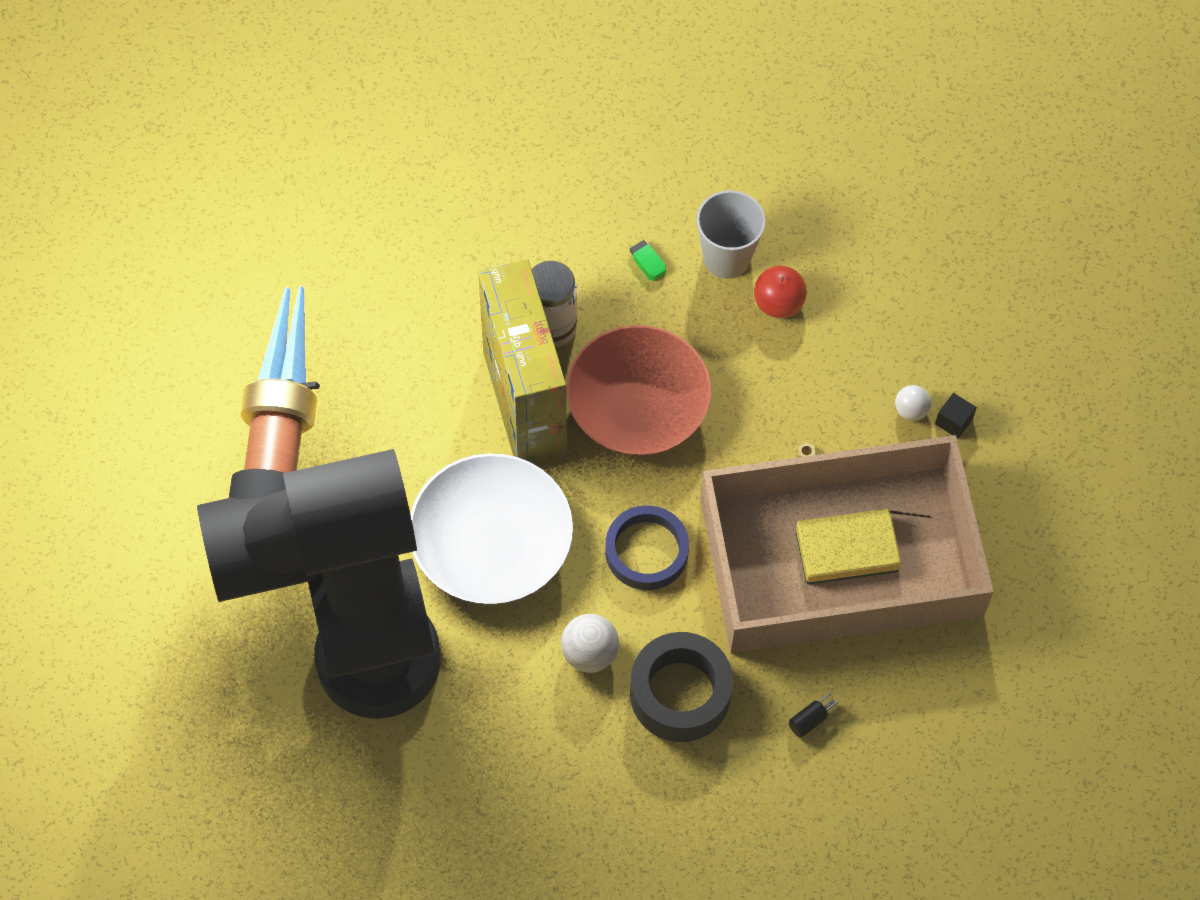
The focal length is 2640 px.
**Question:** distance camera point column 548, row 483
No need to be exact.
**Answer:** 309 cm

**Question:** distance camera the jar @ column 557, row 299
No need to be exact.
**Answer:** 311 cm

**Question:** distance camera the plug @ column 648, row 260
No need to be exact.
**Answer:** 325 cm

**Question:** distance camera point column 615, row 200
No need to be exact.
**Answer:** 330 cm

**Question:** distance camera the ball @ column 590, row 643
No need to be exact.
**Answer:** 298 cm

